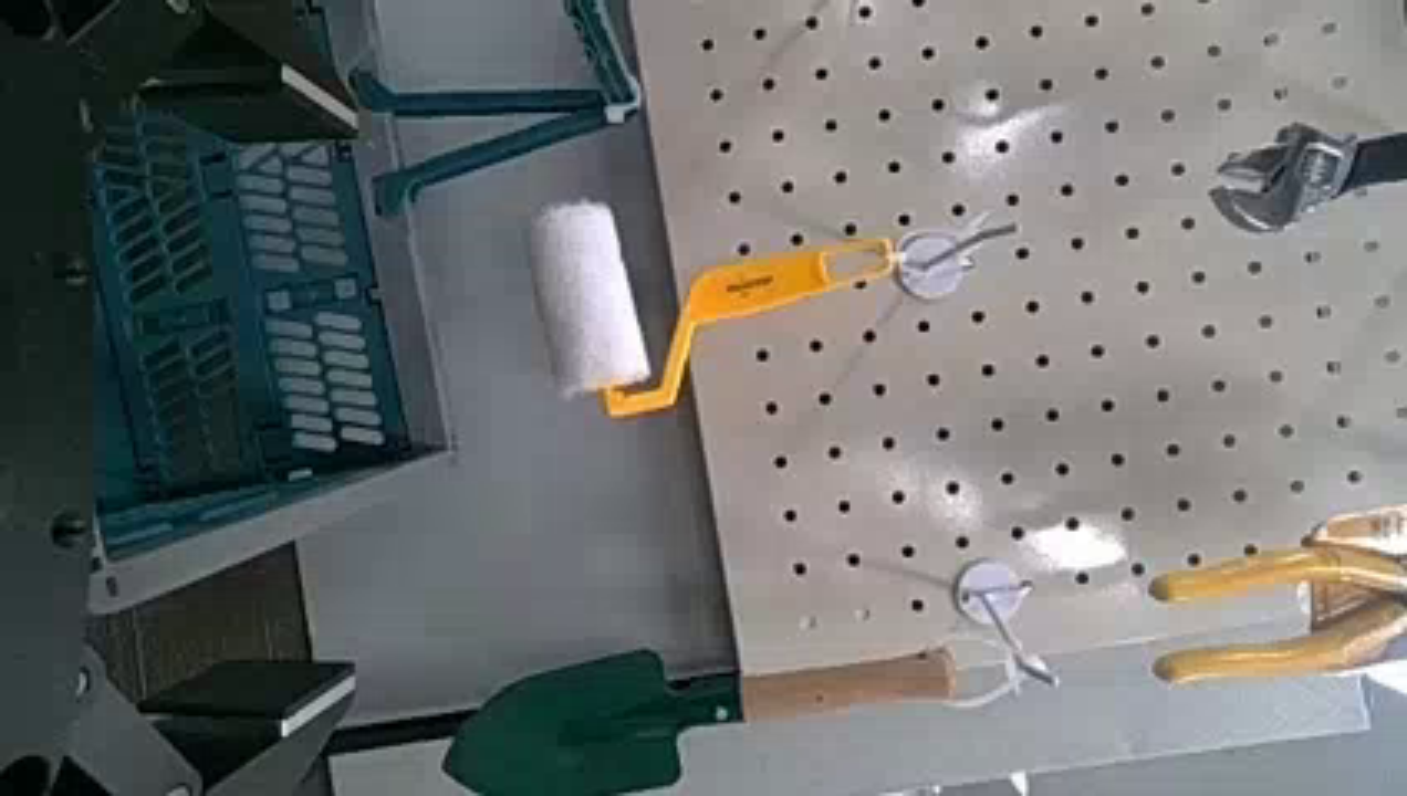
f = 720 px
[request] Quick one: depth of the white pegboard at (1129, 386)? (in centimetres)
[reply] roughly 37.3 centimeters
